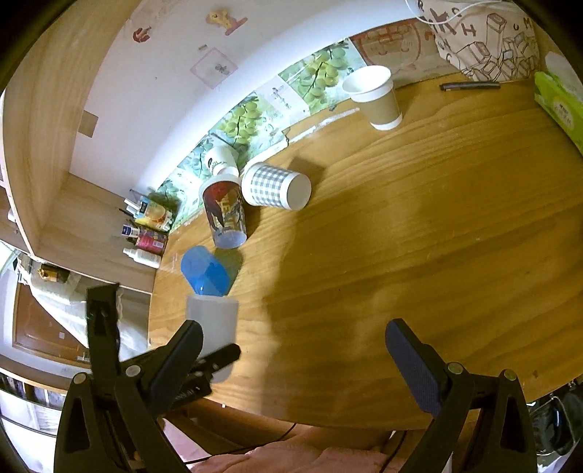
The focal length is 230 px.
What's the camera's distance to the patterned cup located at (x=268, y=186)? I'd estimate 29.4 centimetres.
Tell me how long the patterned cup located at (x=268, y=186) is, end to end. Around 10.2 centimetres long.
